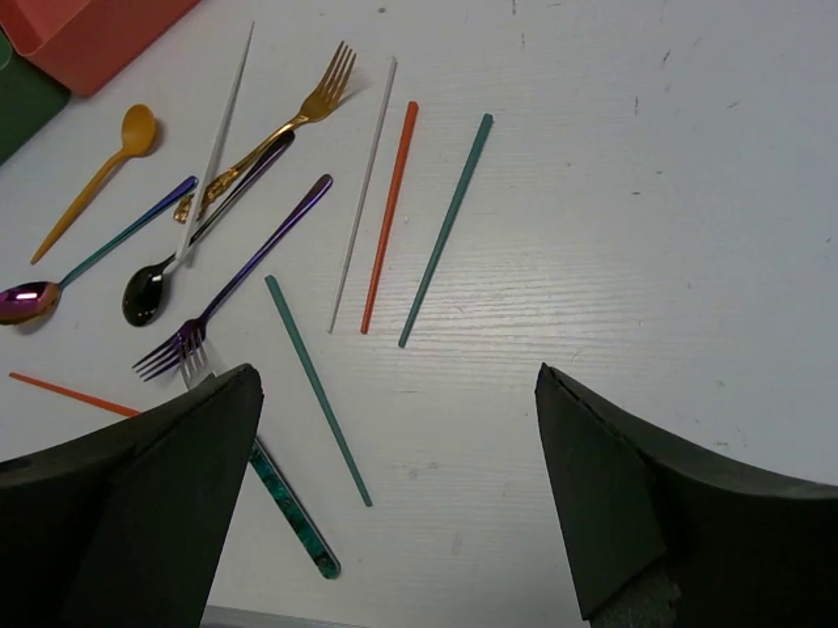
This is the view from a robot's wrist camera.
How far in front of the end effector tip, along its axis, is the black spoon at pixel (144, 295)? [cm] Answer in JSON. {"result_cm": 20}
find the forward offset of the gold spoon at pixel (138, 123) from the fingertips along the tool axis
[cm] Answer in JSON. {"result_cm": 34}
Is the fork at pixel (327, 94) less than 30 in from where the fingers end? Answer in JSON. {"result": true}
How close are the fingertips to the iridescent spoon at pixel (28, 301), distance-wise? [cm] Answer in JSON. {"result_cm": 43}
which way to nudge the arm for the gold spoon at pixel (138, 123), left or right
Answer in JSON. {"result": "left"}
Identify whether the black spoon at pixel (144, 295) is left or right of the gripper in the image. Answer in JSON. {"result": "left"}
